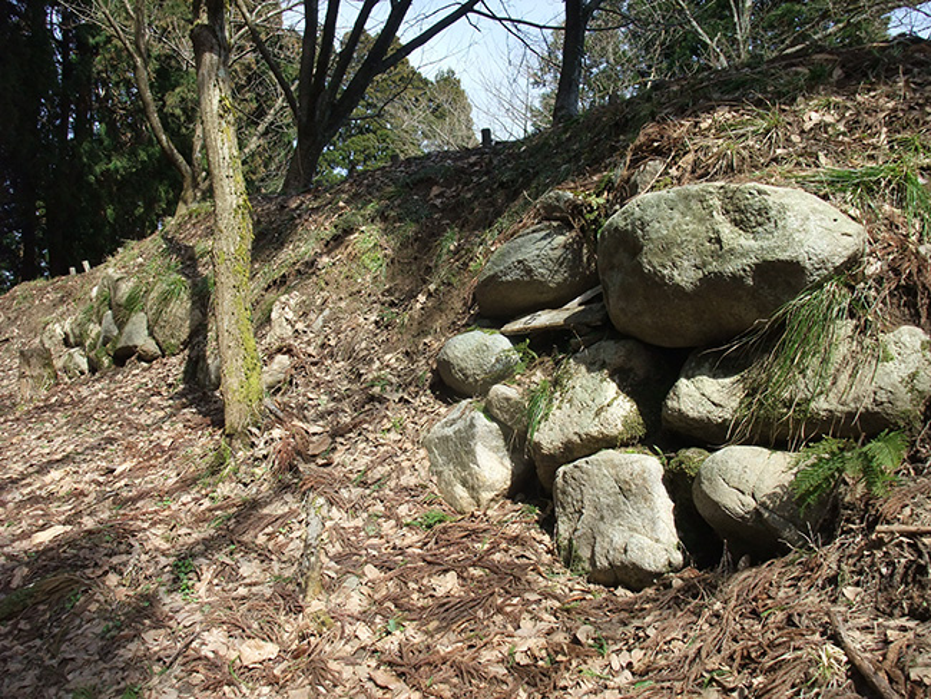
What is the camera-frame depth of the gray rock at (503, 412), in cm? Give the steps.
Edges: (514, 387), (514, 434)
True size parallel to the image plane: about 29.8 cm
Size in the image = 434 - 387 = 47 px
Focal length: about 590 px
Distance from the camera = focal length * true size / size in the image = 590 * 29.8 / 47 = 374.1 cm
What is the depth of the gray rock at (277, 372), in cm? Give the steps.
Edges: (290, 357), (263, 387)
True size parallel to the image plane: about 34.9 cm
Size in the image = sqrt((290 - 263)^2 + (387 - 357)^2) = 40 px
Distance from the camera = focal length * true size / size in the image = 590 * 34.9 / 40 = 514.8 cm
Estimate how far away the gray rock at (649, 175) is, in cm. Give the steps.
Edges: (660, 158), (629, 195)
True size parallel to the image plane: about 32.5 cm
Size in the image = sqrt((660 - 629)^2 + (195 - 158)^2) = 48 px
Distance from the camera = focal length * true size / size in the image = 590 * 32.5 / 48 = 399.5 cm
